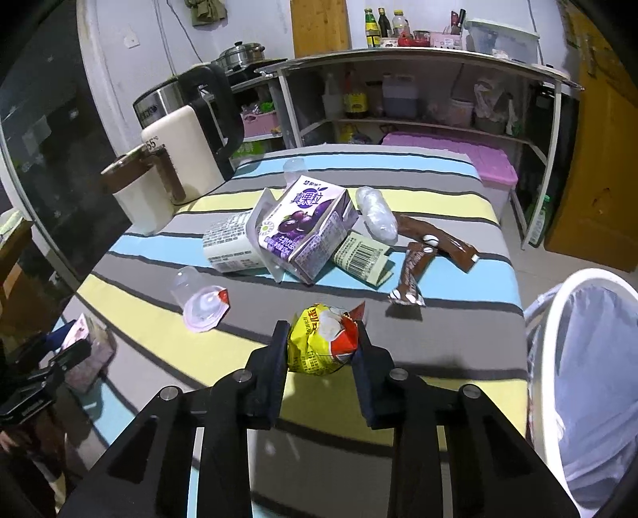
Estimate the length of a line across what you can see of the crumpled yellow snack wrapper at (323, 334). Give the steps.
Physical span ≈ 3.3 cm
Opposite edges: (317, 375), (328, 306)
Span in pixels = sqrt((328 - 317)^2 + (375 - 306)^2) = 70 px
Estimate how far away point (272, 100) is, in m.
0.793
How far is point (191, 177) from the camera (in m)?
0.348
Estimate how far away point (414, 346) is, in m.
0.141
